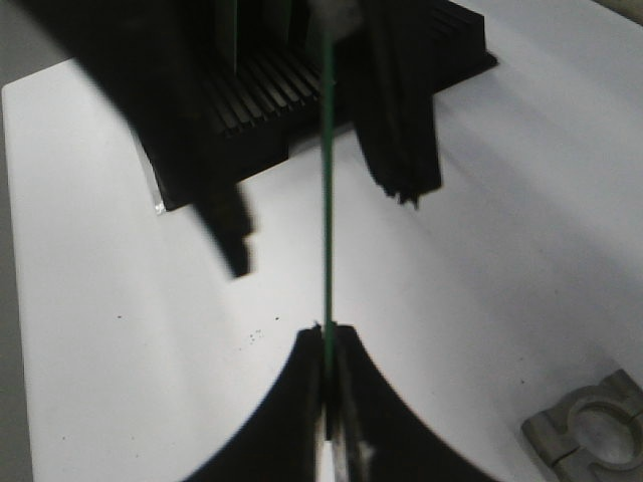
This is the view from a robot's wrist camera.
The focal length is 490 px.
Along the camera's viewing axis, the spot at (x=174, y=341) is 28 centimetres out.
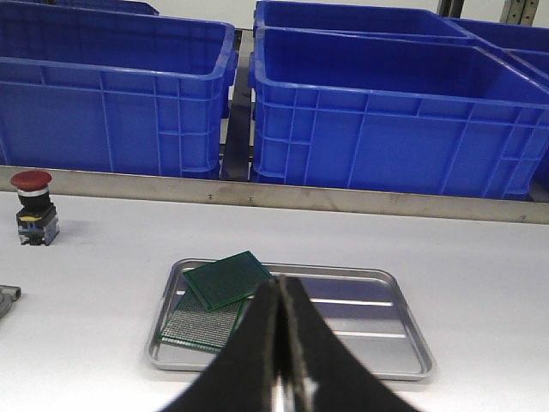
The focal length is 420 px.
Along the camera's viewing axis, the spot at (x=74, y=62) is 80 centimetres out.
